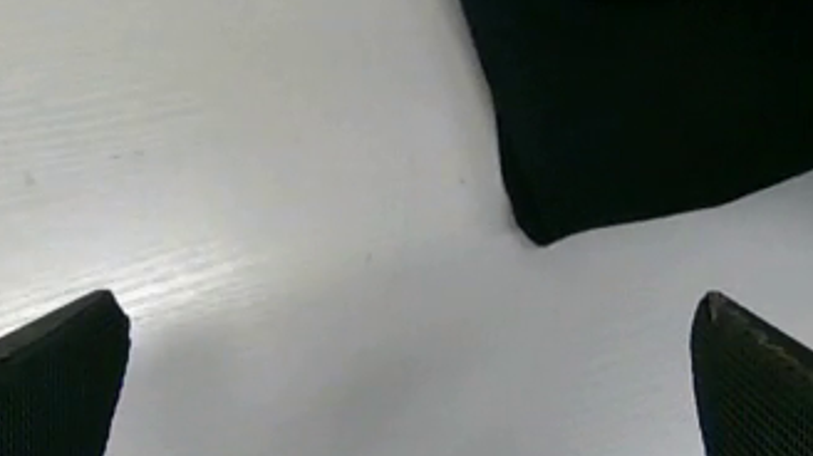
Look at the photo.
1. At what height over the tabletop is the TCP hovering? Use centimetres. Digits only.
23.4
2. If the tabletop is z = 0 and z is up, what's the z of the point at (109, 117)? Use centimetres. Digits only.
0.0
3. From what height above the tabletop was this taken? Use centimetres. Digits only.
38.1
